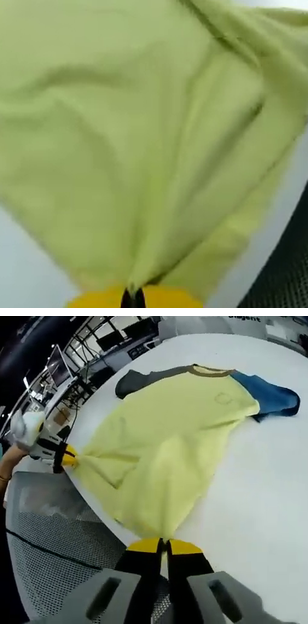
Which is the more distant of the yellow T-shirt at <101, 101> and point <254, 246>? yellow T-shirt at <101, 101>
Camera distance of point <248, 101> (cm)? 17.0
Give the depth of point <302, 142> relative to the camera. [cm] 17.8
